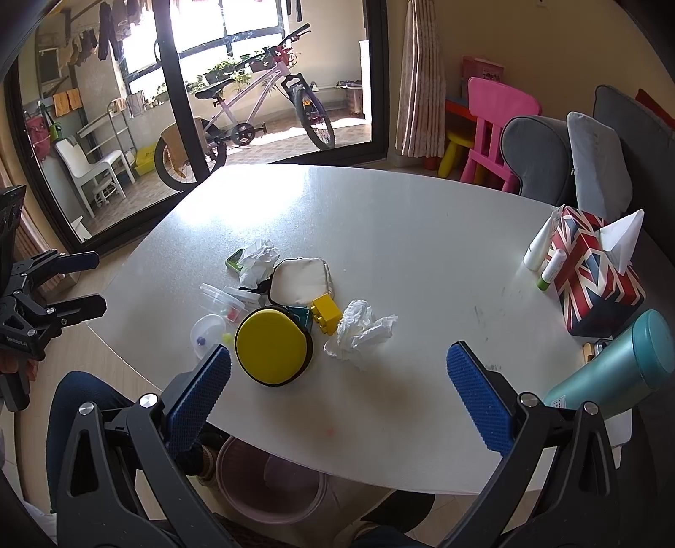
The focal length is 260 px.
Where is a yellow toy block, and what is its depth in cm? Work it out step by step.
Location: (326, 314)
Opposite edges: (316, 321), (338, 308)
Apparent size = sqrt((338 - 316)**2 + (321 - 308)**2) = 26 px
Physical size ~ 2.7 cm
Depth = focal length * physical size / apparent size = 260 * 2.7 / 26 = 27.0 cm
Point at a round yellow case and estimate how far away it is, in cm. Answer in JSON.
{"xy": [273, 346], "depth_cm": 23.2}
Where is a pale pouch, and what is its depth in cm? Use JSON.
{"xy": [301, 281], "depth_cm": 31.5}
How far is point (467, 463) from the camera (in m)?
0.171
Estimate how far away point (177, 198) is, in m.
1.258
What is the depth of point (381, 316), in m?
0.293
